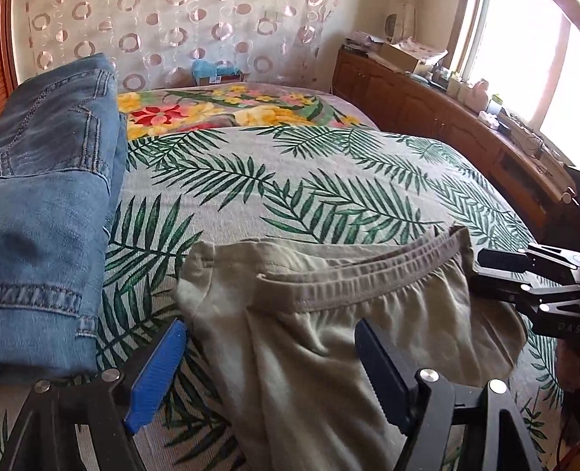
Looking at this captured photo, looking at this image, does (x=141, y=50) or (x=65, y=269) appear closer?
(x=65, y=269)

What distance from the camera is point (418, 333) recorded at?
13.6 cm

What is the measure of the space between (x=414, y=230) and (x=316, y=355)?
159mm

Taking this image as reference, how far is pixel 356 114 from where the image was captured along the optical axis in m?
1.194

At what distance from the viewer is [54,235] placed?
0.081 meters

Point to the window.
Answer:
(542, 53)

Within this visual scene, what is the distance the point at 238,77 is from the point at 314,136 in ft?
5.533

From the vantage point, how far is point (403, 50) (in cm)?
143.8

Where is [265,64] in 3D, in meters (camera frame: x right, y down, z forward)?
(-0.152, -1.286, 1.680)

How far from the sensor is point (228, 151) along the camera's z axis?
248mm

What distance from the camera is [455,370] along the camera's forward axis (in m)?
0.123

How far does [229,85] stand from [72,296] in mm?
1375

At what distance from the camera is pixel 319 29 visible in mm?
1576

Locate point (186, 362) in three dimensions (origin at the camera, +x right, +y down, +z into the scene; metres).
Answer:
(-0.053, 0.065, 0.117)

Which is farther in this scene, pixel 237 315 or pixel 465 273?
pixel 465 273

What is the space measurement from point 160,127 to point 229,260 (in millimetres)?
844

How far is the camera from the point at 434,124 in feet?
4.190

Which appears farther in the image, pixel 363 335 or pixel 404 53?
pixel 404 53
